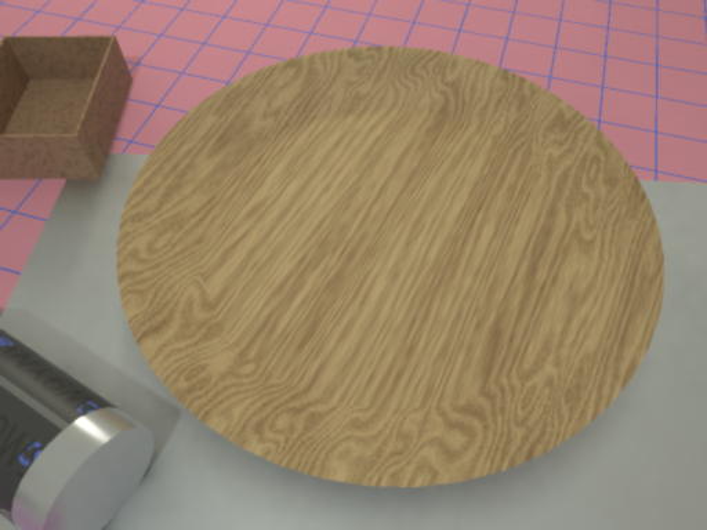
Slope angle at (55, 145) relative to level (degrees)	90 deg
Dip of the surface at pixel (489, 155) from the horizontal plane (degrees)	0 deg
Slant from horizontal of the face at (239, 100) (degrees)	30 deg
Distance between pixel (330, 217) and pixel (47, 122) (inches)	8.0 inches
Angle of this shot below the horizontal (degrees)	56 deg
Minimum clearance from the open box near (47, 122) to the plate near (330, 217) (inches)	1.5 inches
